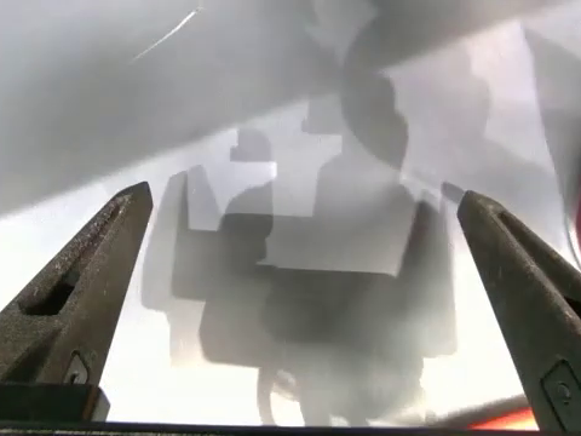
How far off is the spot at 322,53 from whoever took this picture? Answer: 0.158 metres.
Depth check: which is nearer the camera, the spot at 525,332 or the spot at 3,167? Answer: The spot at 525,332.
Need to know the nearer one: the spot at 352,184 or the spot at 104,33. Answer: The spot at 352,184.
